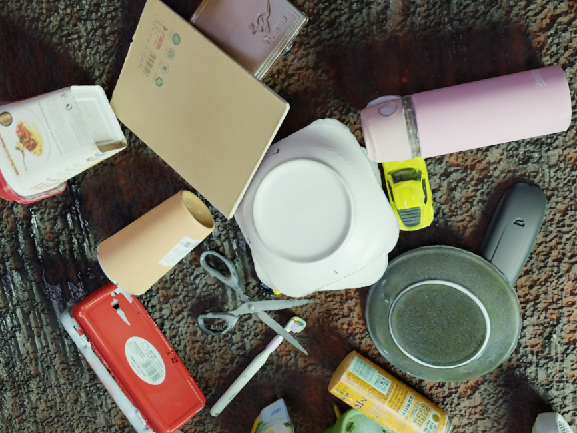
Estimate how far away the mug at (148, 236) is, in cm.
71.7
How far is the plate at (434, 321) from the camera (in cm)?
69.7
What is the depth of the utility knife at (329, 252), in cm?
71.0
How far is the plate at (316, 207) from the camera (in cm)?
64.9
